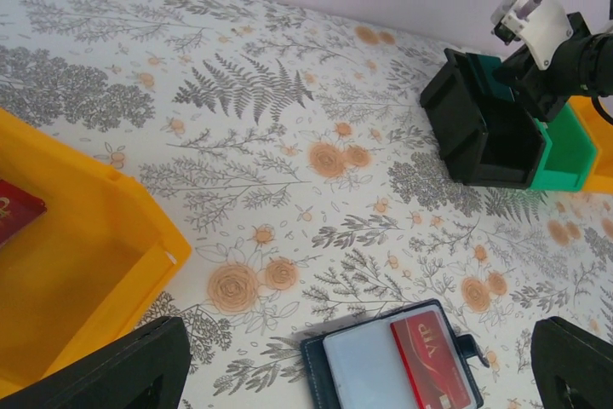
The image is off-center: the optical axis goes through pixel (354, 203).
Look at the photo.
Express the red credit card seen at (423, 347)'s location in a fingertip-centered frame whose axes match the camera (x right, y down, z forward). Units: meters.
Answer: (0.061, 0.095, 0.236)
